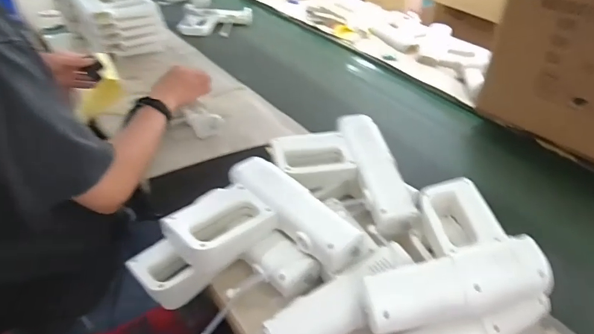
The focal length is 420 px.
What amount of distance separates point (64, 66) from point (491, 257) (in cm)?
100.6

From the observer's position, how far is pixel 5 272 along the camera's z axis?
2.221ft

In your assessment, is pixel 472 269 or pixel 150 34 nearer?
pixel 472 269

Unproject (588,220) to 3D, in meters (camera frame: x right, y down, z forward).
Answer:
(0.533, 0.098, 0.738)

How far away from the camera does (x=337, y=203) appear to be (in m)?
0.656

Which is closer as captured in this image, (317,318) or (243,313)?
(317,318)

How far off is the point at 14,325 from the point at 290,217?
1.723ft

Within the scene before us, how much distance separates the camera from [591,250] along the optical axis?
0.706 m

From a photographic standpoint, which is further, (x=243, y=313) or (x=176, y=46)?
(x=176, y=46)

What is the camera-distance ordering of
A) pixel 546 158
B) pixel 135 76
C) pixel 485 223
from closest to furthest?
pixel 485 223, pixel 546 158, pixel 135 76

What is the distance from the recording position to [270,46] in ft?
4.640

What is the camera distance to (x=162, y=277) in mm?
589

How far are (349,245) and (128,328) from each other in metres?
0.694

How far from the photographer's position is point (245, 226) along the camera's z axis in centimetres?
58.2

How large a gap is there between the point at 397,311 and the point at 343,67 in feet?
3.007

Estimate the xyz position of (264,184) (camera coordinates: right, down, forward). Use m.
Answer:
(-0.047, 0.026, 0.619)

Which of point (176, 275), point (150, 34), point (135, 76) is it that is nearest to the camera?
point (176, 275)

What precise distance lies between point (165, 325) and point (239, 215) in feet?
1.985

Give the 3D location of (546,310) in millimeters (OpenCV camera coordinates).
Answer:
(311, 179, 509)

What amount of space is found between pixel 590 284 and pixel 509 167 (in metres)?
0.272

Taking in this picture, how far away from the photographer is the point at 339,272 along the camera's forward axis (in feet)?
1.832

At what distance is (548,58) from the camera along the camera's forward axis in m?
0.764

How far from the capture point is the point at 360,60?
1254 mm
